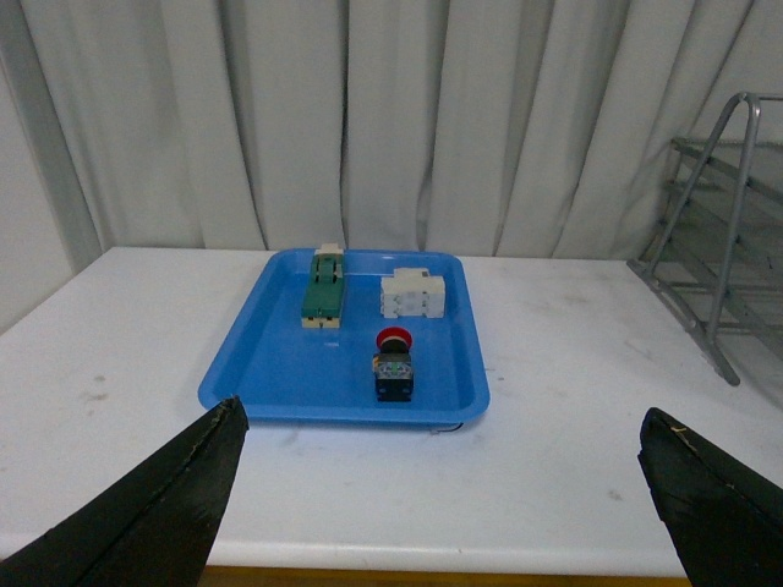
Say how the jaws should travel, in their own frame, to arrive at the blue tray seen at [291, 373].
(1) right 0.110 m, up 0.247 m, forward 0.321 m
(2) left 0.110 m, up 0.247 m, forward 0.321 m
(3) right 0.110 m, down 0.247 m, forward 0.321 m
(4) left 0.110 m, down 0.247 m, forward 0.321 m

4

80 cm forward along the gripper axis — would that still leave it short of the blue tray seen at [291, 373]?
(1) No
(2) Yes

1

